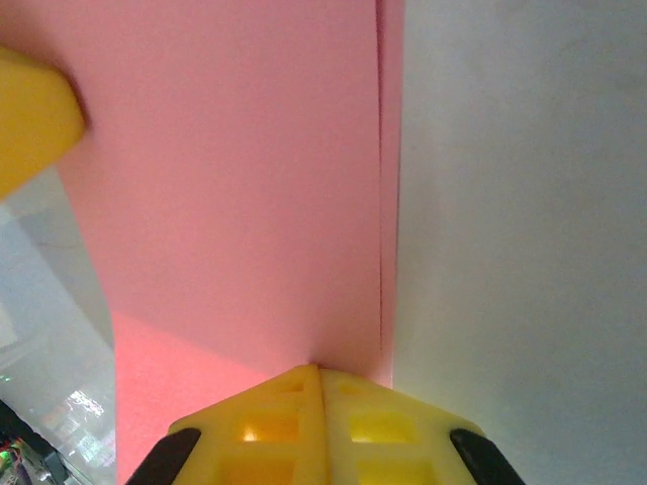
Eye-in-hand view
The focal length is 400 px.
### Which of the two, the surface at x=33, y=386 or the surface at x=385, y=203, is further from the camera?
The surface at x=33, y=386

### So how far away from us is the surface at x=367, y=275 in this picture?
71 millimeters

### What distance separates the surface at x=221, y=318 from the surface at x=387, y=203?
59 millimeters

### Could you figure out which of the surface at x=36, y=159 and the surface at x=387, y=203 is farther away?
The surface at x=36, y=159

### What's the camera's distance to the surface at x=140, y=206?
96 millimeters

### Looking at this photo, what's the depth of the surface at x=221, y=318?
102 millimeters

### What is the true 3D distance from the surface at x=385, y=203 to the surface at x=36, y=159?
74 millimeters

